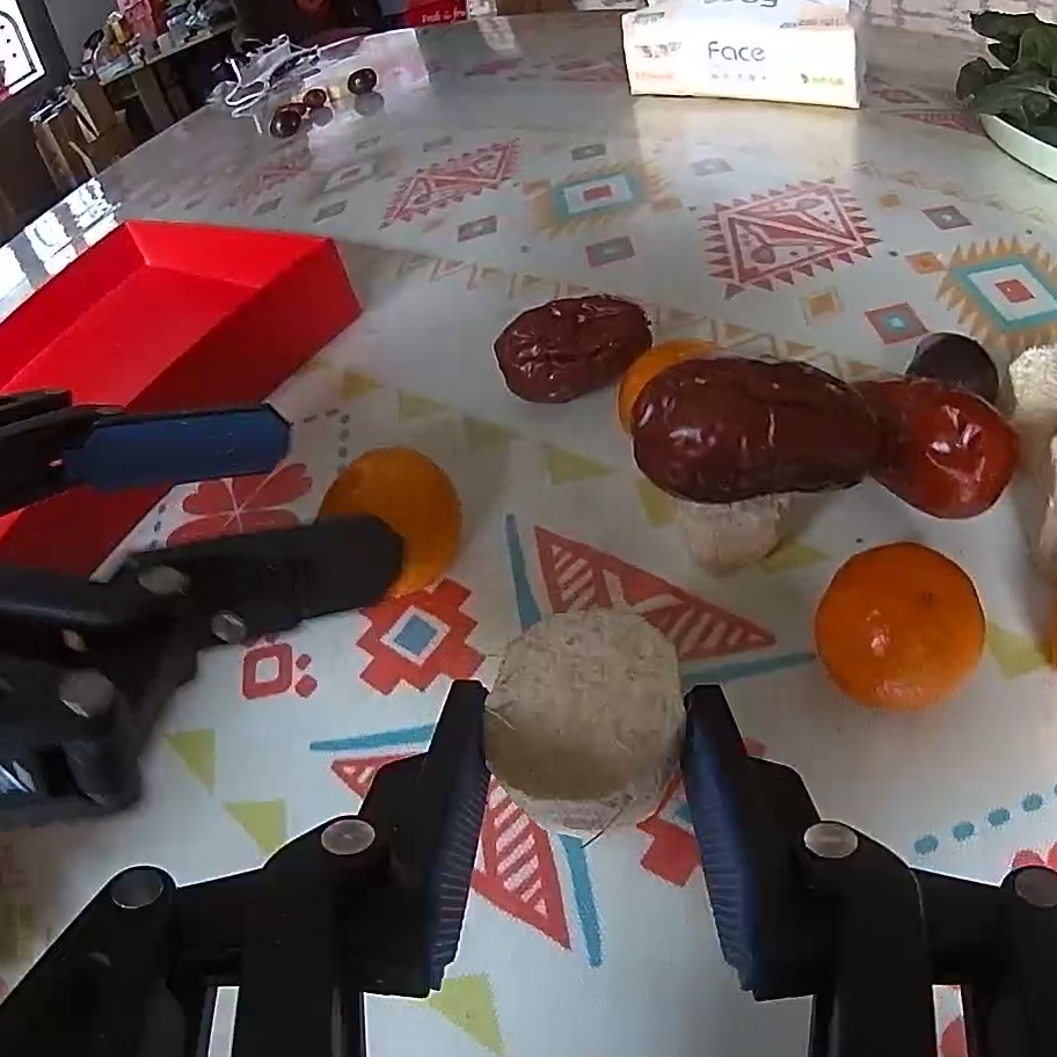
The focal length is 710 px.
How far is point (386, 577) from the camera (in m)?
0.131
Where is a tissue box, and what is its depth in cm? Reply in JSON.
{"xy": [735, 44], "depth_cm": 32.9}
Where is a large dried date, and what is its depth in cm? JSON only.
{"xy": [567, 347], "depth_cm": 19.2}
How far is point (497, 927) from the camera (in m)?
0.119
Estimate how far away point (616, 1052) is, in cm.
10.0
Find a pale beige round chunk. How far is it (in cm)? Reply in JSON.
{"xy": [587, 713], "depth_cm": 10.4}
